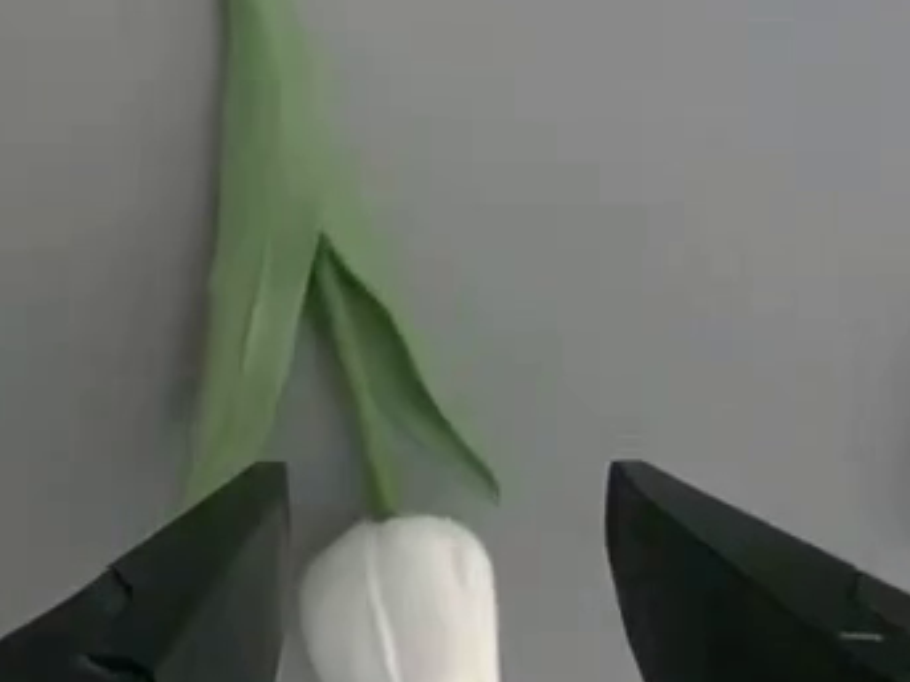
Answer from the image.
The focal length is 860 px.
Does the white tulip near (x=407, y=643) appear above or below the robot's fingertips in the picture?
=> below
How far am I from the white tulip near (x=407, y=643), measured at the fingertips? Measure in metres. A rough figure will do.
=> 0.04 metres
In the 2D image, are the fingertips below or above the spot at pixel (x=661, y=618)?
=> above
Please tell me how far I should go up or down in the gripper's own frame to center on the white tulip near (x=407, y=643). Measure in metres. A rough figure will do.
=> down: 0.04 metres
